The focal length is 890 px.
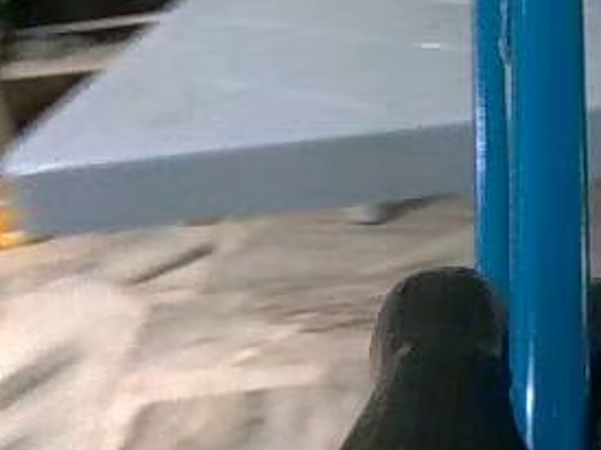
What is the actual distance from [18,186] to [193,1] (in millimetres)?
382

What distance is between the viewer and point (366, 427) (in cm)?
7.0

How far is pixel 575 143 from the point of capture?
7.6 cm

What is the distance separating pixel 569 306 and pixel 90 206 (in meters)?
0.446

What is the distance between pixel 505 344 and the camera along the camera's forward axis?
0.252 ft

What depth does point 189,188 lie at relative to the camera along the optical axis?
48.4 centimetres

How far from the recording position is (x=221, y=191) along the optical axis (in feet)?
1.580

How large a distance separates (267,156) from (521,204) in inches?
15.68

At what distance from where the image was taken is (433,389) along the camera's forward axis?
0.069 meters

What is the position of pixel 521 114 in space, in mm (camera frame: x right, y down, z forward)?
(20, -10, 78)

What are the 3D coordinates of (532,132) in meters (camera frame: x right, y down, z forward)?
(0.020, -0.008, 0.076)

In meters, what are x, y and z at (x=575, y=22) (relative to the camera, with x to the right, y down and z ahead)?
(0.026, -0.019, 0.080)

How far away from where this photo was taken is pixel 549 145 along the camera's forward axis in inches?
2.96

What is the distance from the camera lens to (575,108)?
0.077m

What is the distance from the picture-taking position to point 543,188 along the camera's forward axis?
7.4 centimetres
